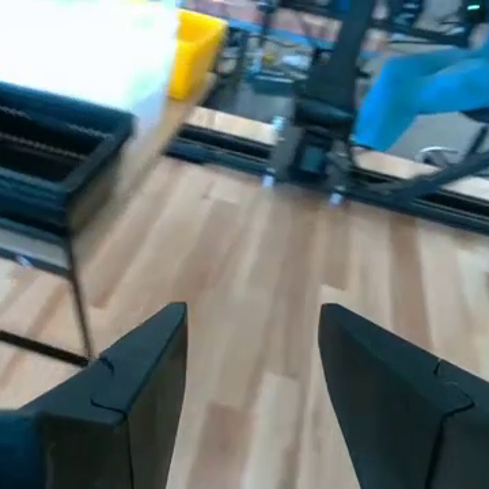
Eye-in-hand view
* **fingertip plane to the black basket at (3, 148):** 11 inches
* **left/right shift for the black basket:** 8 inches to the left
